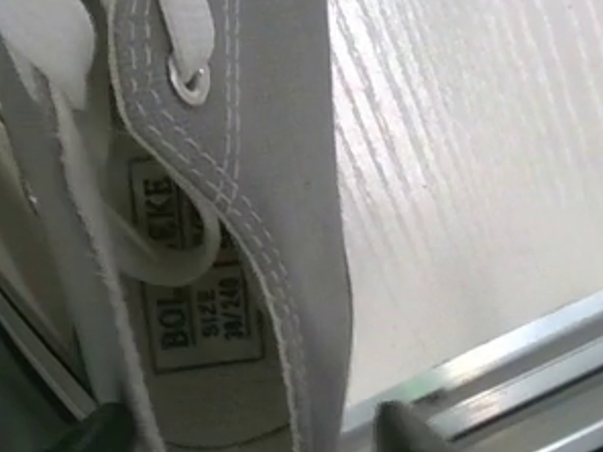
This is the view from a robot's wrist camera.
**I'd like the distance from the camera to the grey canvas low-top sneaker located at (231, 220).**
It's roughly 13.1 cm from the lens.

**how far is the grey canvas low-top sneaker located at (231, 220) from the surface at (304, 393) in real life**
Roughly 3.7 cm in a straight line.

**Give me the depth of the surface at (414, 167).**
Estimated at 20.6 cm.

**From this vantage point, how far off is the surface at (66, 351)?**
It's roughly 19.3 cm from the lens.

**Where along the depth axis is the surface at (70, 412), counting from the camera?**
17.3 cm or so.

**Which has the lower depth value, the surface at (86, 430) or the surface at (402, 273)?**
The surface at (86, 430) is closer to the camera.

